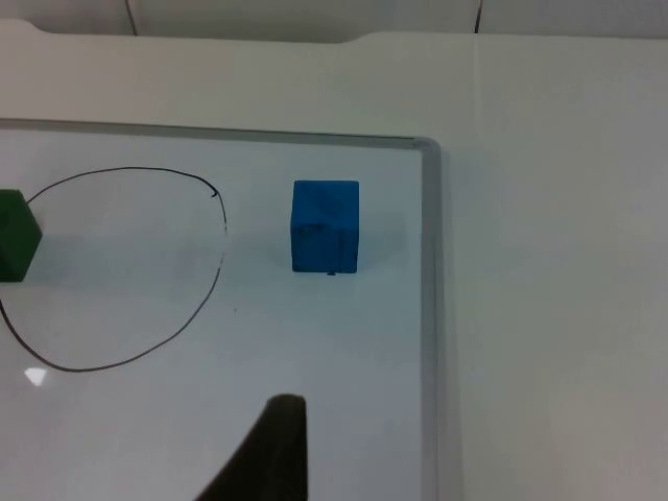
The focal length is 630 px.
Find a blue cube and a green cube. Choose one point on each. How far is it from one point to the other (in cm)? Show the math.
Blue cube: pixel (325, 225), depth ≈ 44.5 cm
Green cube: pixel (16, 235), depth ≈ 45.7 cm
Difference across the image ≈ 22.0 cm
Depth difference = 45.7 - 44.5 = 1.2 cm
Straight-line distance = sqrt(difference across the image^2 + depth difference^2) = sqrt(22.0^2 + 1.2^2) = 22.0 cm
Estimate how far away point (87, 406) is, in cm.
41.3
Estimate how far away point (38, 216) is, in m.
0.528
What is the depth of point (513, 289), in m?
0.475
